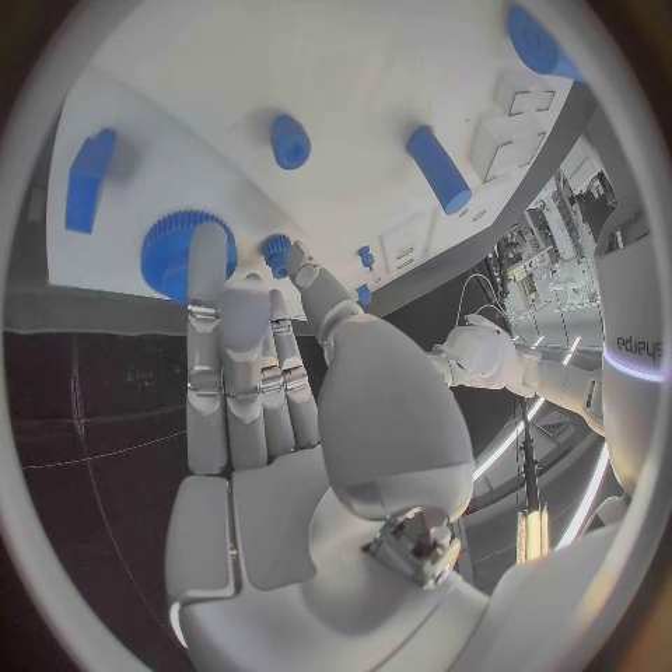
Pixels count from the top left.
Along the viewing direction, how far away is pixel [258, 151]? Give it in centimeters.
Close to 5.9 cm.
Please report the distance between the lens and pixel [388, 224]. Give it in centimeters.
Depth: 16.5 cm.
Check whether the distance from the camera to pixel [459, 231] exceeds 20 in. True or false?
False
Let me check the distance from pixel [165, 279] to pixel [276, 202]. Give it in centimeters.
roughly 7.4 cm
